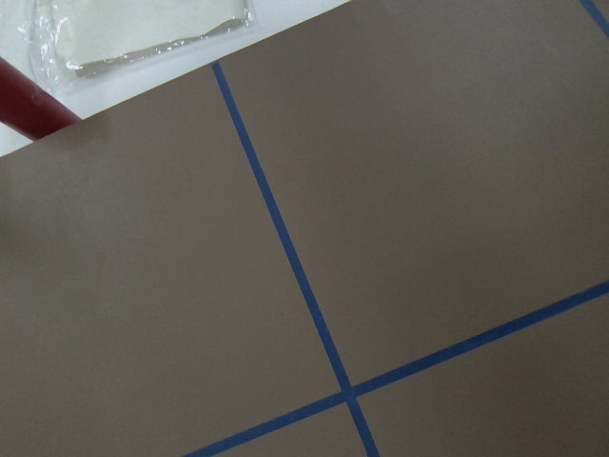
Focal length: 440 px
[request] Under 200 centimeters from the camera, the plastic bag?
[reply] yep
[request] How much further from the camera does the spot at column 112, row 46 appear to be than the spot at column 554, row 168? Roughly is fine. Answer in a sentence.
[reply] The spot at column 112, row 46 is more remote from the camera than the spot at column 554, row 168 by 22 centimeters.
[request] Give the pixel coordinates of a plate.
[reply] I can't spot any plate.
[request] What's the distance from my viewpoint to the spot at column 400, row 417? Roughly is fine. Answer in a sentence.
[reply] As far as I can tell, the spot at column 400, row 417 is 40 centimeters from the camera.
